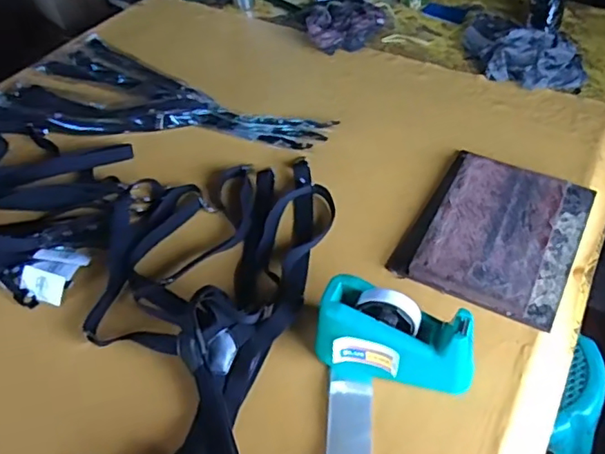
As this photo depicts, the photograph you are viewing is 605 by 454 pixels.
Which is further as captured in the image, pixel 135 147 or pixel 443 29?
pixel 443 29

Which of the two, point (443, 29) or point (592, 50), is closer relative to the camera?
point (592, 50)

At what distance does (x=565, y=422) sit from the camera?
2.941 ft

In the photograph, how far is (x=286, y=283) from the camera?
2.582 ft

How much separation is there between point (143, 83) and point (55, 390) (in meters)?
0.656

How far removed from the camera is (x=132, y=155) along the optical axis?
1.051 m

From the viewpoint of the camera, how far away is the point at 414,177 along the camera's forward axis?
0.938m

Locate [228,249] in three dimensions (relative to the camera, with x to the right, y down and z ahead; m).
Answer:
(-0.109, 0.034, 0.880)

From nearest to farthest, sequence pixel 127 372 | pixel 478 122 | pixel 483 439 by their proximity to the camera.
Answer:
pixel 483 439 < pixel 127 372 < pixel 478 122

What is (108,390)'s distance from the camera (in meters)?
0.749

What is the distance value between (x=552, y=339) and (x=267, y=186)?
1.671 ft

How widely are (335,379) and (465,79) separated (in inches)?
27.34

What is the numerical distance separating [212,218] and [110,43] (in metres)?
0.609

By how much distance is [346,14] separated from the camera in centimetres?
124.1

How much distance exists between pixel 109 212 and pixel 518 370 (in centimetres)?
66.5

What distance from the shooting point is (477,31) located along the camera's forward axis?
1.139 metres

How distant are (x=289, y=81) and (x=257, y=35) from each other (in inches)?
7.39

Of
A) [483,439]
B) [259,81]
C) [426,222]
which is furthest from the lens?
[259,81]

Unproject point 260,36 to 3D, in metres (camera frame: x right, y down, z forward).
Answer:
(-0.091, -0.430, 1.250)

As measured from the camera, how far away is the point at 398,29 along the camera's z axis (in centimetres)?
124.4

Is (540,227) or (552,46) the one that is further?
(552,46)

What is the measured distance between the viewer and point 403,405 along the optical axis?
0.686m

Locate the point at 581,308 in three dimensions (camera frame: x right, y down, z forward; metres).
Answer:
(0.413, 0.122, 0.773)
